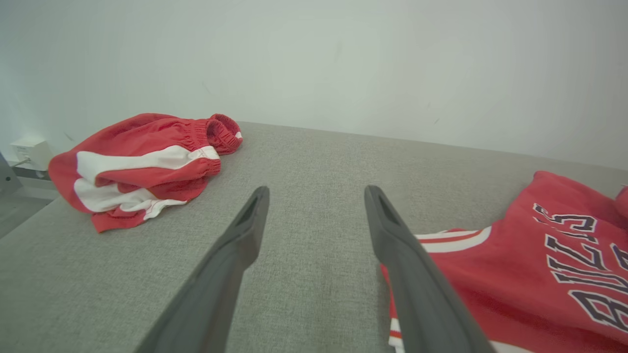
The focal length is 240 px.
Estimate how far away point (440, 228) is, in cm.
24.1
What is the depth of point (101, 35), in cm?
52.3
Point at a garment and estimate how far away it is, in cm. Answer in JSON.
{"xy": [138, 169], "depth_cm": 21.1}
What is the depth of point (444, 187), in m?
0.30
